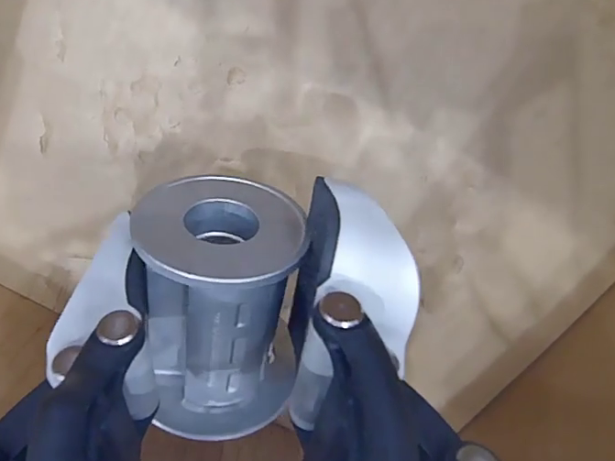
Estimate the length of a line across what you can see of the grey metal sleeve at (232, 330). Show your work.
Actual size ≈ 6.8 cm
Edge pixels: (211, 176), (246, 432)
Size in pixels = √((246 − 211)² + (432 − 176)²) = 258 px
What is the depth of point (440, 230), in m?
0.169
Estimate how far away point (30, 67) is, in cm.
16.4
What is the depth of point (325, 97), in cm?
15.7
